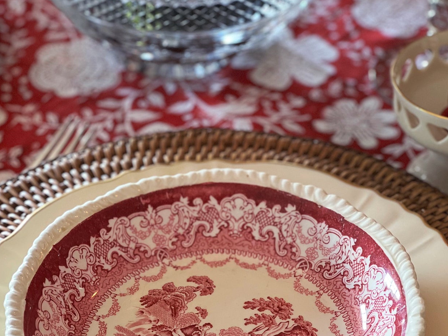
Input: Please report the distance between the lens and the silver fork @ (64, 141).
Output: About 55.7 centimeters from the camera.
